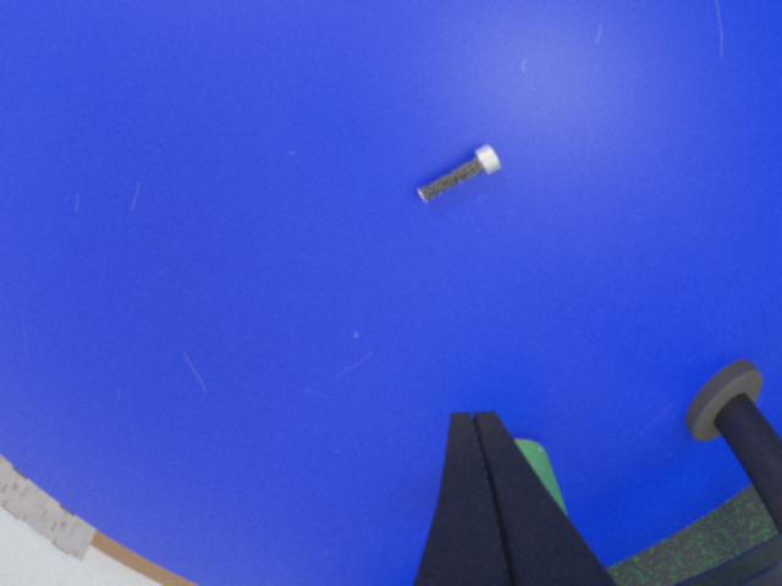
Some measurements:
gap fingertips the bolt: 5 in
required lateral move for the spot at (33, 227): left
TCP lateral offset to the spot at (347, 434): 2 in to the left
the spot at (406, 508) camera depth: 12 in
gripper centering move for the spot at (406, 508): 0 in to the left / 10 in down
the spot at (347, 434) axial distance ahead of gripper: 5 in
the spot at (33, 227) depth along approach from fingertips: 4 in
